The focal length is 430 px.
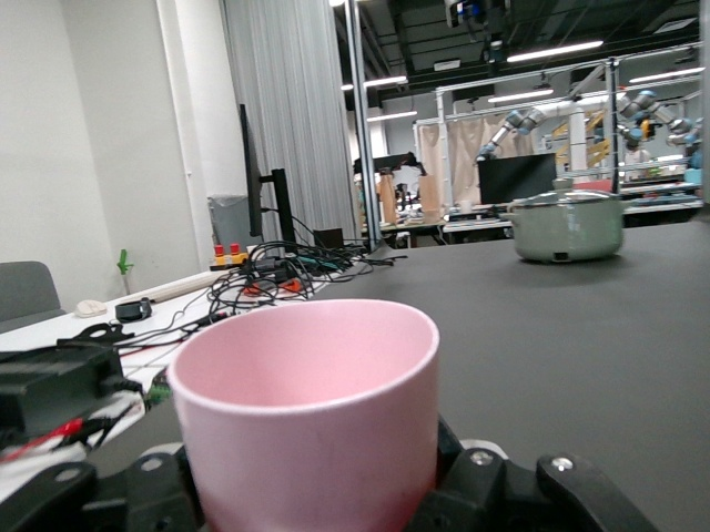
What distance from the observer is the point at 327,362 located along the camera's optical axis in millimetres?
140

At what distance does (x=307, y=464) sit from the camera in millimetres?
80

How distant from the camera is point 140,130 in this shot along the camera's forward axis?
2488mm

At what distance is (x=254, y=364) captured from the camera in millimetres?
131

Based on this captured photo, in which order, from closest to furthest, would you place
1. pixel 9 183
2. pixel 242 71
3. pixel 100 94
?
pixel 9 183 → pixel 100 94 → pixel 242 71

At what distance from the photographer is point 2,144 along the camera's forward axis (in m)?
2.07

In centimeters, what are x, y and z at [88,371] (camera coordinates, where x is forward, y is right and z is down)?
(47.1, -29.9, 11.2)

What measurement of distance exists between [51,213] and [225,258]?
123.9cm

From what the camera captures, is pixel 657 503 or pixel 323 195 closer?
pixel 657 503

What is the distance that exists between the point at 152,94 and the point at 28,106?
1.977ft

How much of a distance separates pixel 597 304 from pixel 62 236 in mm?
2623

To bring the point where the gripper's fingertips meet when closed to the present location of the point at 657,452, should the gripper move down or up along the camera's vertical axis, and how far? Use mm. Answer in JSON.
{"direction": "down", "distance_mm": 58}

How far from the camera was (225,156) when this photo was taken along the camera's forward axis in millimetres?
2698

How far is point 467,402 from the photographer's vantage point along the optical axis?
38.2 centimetres

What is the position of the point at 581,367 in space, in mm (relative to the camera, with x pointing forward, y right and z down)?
(424, 222, 96)

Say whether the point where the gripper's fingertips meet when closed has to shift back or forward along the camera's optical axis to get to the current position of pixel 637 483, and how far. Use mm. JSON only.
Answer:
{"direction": "forward", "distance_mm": 89}

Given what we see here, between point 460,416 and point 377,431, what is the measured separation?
300 mm

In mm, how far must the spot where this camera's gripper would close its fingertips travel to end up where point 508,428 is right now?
217

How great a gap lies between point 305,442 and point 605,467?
271 mm

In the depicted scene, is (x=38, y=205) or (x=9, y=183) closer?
(x=9, y=183)

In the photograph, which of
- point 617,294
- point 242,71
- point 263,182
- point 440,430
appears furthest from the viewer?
point 242,71

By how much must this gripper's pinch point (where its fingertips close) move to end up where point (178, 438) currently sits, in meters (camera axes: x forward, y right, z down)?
(0.214, -0.150, 0.087)

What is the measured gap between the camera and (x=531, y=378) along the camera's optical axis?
1.352 feet

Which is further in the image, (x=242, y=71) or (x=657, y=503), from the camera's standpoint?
(x=242, y=71)

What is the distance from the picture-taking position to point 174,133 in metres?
2.45

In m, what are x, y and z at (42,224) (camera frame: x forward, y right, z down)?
(2.233, -1.656, -0.242)

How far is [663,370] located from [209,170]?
8.217ft
